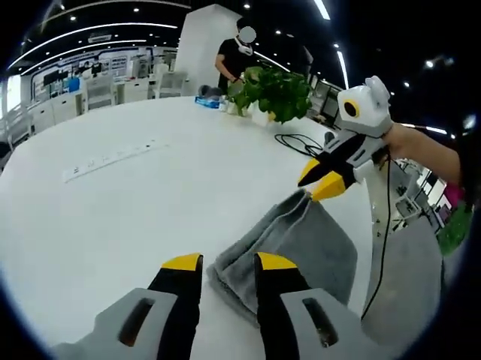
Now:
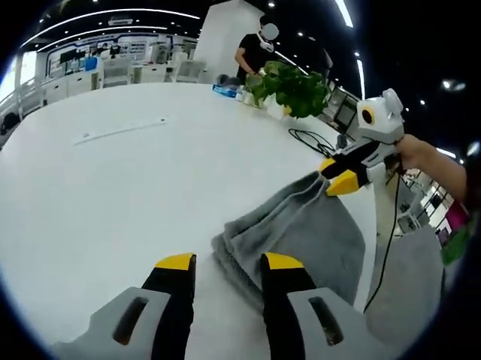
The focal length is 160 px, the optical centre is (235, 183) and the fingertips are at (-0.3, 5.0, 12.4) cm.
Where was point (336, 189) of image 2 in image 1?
[322, 193]
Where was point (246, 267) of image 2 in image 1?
[239, 293]
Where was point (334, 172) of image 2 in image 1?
[318, 174]
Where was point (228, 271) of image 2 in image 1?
[223, 295]
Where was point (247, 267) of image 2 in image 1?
[240, 293]
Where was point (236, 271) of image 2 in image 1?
[231, 296]
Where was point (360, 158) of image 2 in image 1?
[345, 156]
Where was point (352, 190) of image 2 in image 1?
[339, 193]
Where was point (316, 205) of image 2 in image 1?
[304, 223]
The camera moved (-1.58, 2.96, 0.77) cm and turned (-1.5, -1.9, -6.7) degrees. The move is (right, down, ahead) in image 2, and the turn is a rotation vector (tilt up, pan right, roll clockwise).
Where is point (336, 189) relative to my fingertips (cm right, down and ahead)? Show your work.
Match in image 1: (322, 193)
Lens distortion: too large to triangulate
Estimated depth ≈ 19.1 cm
Right of the camera ≈ 14.0 cm
Down from the camera ≈ 0.9 cm
From the fingertips = (right, down, depth) - fingertips = (14.0, 0.9, 19.1) - (-0.3, 5.0, 12.4) = (14.3, -4.1, 6.7) cm
Between the fingers? no
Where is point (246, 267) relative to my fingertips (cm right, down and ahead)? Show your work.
Match in image 1: (239, 293)
Lens distortion: too large to triangulate
Estimated depth ≈ 14.1 cm
Right of the camera ≈ 1.1 cm
Down from the camera ≈ 8.3 cm
From the fingertips = (right, down, depth) - fingertips = (1.1, 8.3, 14.1) - (-0.3, 5.0, 12.4) = (1.4, 3.3, 1.7) cm
Between the fingers? no
